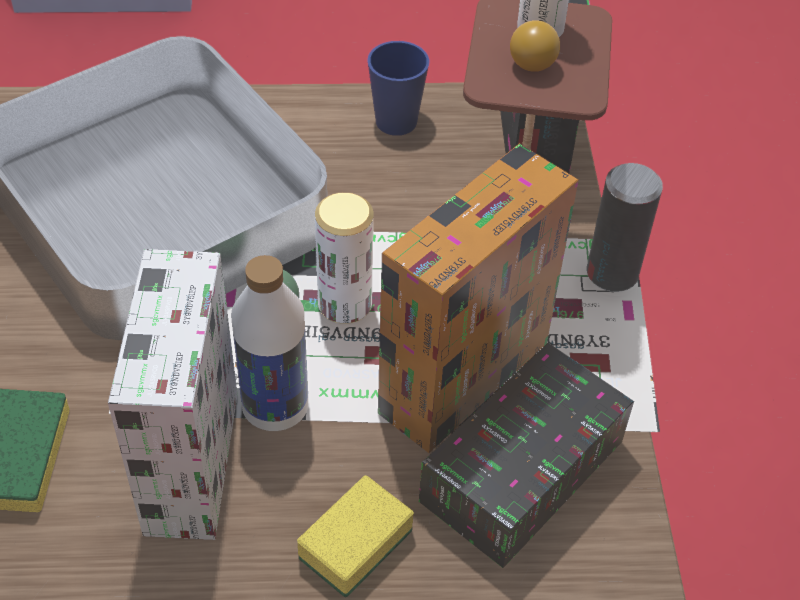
How far from the camera would you say the spot at x=132, y=65 is? roughly 1358 millimetres
Tell me the distance from the camera to the box at x=176, y=393. roughly 915 millimetres
what depth is the cup at x=397, y=94 at roughly 1330 millimetres
I'd like the distance from the camera to the can at x=623, y=226. roughly 1172 millimetres
Distance from camera: which is greater, the spot at x=737, y=222 or the spot at x=217, y=462? the spot at x=737, y=222
Which of these is closer to the viewer: the spot at x=558, y=434 or the spot at x=85, y=4? the spot at x=558, y=434
At what distance from the camera does the spot at x=36, y=305 appear? roughly 1217 millimetres
